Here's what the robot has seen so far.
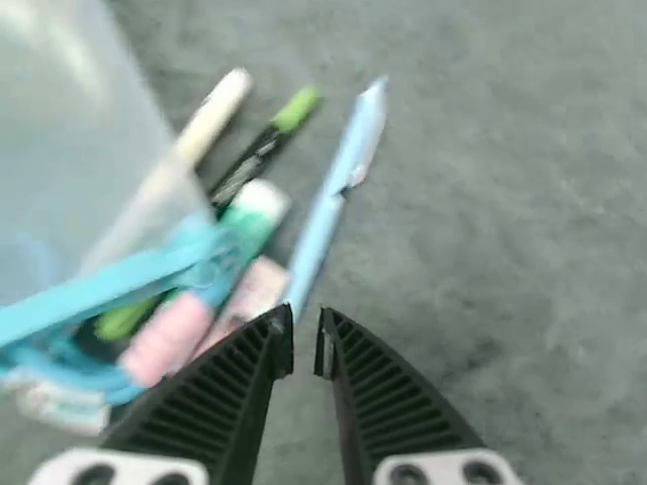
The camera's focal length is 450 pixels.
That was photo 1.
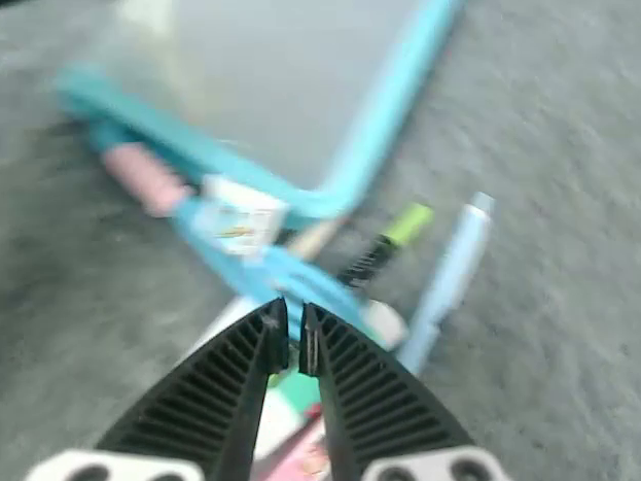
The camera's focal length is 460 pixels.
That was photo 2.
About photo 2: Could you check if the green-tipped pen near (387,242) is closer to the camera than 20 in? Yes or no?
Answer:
Yes.
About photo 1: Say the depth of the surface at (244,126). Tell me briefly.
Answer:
The surface at (244,126) sits about 8.2 in away.
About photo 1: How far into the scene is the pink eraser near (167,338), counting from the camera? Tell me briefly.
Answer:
Somewhere near 6.0 in.
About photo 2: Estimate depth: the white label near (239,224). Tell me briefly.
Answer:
Approximately 7.3 in.
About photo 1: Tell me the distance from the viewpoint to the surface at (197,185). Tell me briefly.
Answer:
Somewhere near 7.7 in.
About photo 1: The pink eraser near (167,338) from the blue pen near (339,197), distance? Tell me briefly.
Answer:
They're about 3.7 in apart.
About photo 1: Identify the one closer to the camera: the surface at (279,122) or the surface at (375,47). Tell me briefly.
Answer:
the surface at (279,122)
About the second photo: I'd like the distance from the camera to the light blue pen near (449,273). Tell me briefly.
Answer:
Approximately 8.7 in.
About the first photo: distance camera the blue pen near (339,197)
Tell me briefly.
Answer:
Estimated at 8.1 in.
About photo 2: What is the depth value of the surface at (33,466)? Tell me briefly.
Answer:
About 7.1 in.
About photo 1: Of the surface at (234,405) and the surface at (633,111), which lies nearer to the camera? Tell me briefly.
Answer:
It looks like the surface at (234,405) is nearer.
